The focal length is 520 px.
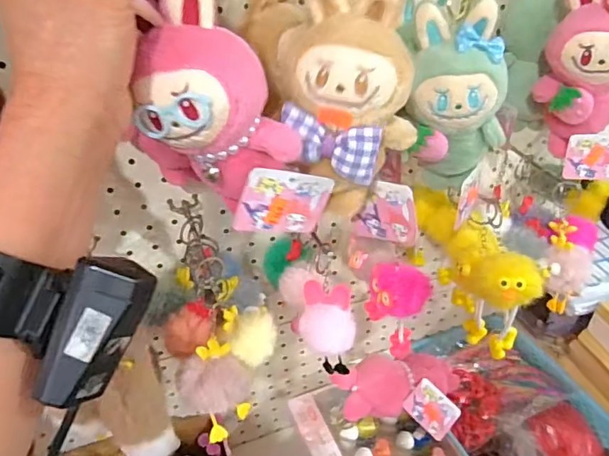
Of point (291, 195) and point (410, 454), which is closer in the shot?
point (291, 195)

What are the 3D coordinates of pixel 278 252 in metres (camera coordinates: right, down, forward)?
(-0.028, 0.026, 0.562)

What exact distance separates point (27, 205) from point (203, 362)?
0.812 ft

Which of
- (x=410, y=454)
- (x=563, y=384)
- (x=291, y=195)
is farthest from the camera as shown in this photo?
(x=563, y=384)

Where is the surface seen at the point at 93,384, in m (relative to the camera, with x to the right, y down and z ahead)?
(-0.100, 0.074, 0.254)

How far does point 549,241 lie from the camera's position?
56.5 cm

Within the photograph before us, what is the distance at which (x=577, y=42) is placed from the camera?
427 millimetres

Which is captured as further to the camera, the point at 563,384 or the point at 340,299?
the point at 563,384

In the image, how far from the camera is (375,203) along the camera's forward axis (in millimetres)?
394

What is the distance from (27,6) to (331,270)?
1.528 ft

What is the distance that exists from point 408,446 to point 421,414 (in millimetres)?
43

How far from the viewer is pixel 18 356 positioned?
248 mm

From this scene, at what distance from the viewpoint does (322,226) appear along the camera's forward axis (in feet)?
1.970

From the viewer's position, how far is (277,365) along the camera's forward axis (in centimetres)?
70.0

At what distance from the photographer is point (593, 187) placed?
1.975 feet

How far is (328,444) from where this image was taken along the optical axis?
2.095 feet

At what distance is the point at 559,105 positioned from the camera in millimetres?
463

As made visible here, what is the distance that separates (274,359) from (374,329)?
14.6 centimetres

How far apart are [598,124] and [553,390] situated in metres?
0.400

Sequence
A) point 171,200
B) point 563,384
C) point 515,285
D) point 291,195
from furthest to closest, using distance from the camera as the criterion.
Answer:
point 563,384 → point 171,200 → point 515,285 → point 291,195

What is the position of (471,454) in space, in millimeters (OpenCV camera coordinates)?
(211, 285, 645)

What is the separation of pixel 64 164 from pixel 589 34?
410mm
